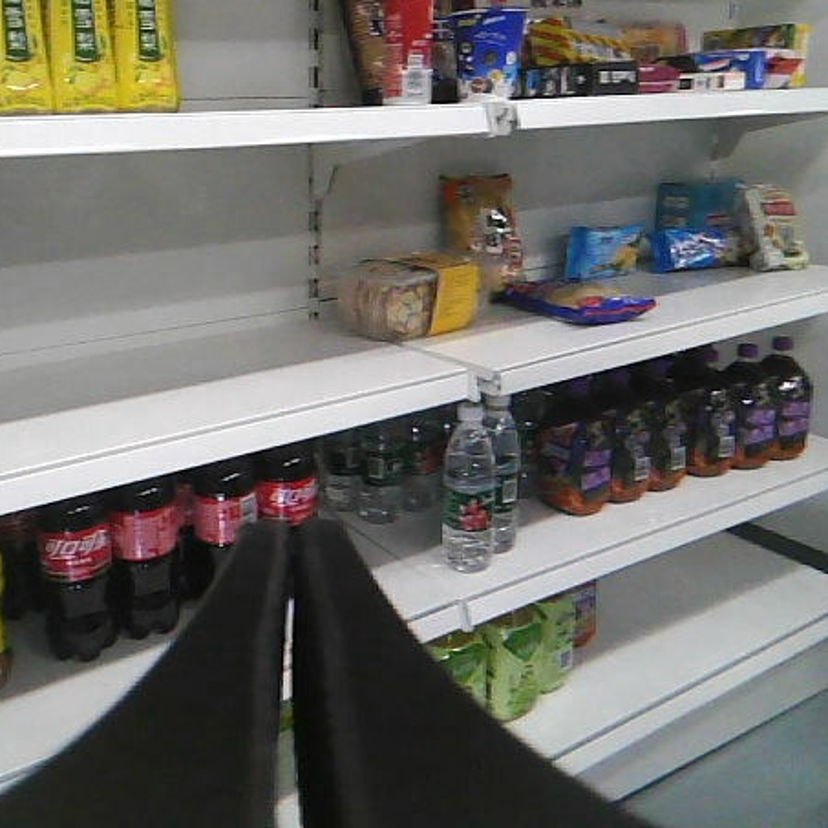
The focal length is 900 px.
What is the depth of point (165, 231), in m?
1.156
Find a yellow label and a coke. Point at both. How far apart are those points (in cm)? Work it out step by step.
Yellow label: pixel (145, 13), depth ≈ 82.7 cm
Coke: pixel (72, 525), depth ≈ 96.7 cm
Gap across the image ≈ 50.2 cm
Depth gap = 96.7 - 82.7 = 14.0 cm
Total distance = √(gap across the image² + depth gap²) = √(50.2² + 14.0²) = 52.1 cm
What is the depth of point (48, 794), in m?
0.061
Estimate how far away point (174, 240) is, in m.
1.166
